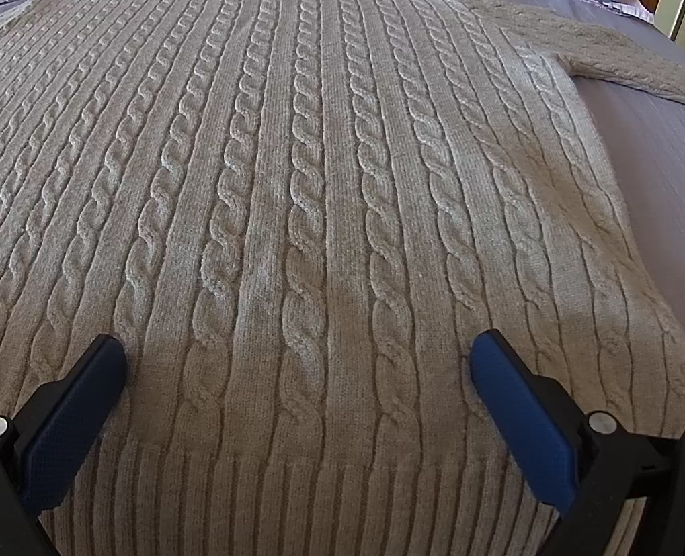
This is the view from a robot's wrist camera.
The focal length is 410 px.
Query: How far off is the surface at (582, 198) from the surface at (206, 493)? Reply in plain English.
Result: A straight line from the surface at (206, 493) to the surface at (582, 198) would be 18.9cm long.
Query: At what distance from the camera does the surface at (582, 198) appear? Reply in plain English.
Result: The estimated depth of the surface at (582, 198) from the camera is 16.8cm.
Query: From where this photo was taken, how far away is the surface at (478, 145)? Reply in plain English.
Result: The camera depth at the surface at (478, 145) is 18.0cm.
